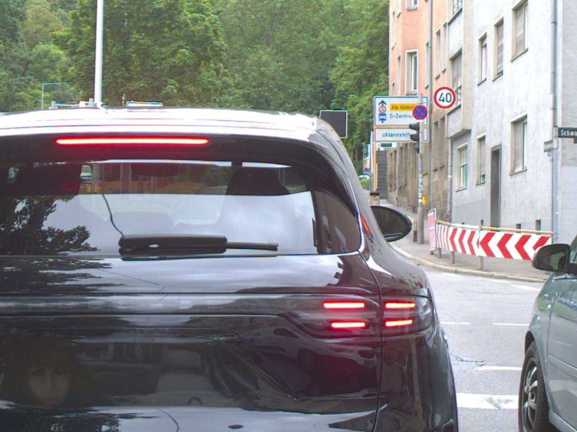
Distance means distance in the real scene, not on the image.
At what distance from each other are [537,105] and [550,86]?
5.73 feet

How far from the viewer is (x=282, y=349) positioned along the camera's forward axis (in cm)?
486

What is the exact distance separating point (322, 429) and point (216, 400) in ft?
0.99

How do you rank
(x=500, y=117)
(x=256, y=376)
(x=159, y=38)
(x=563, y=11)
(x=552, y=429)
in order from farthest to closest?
(x=159, y=38), (x=500, y=117), (x=563, y=11), (x=552, y=429), (x=256, y=376)

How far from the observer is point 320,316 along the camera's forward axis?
16.3 feet

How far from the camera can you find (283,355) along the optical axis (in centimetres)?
485

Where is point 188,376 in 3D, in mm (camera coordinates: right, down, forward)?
(-270, 430, 4864)

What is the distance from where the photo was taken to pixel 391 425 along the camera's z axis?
4860 millimetres

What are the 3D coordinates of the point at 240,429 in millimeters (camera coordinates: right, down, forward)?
(-130, 580, 4931)

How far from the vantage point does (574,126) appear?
36559 mm

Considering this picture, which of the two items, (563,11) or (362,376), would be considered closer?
(362,376)

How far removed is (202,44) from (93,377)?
189ft

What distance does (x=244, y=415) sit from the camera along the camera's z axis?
489 cm

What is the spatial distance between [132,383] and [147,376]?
45 millimetres

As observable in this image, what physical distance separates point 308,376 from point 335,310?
12.1 inches

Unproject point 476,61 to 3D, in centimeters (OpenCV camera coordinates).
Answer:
(547, -449, 5284)

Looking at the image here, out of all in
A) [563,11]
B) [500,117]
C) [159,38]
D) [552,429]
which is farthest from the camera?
[159,38]

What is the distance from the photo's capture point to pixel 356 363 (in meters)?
4.95

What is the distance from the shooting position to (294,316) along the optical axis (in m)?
4.94

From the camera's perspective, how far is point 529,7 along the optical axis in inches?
1690

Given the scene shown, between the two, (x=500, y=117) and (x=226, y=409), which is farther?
(x=500, y=117)

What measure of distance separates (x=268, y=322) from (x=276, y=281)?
6.4 inches
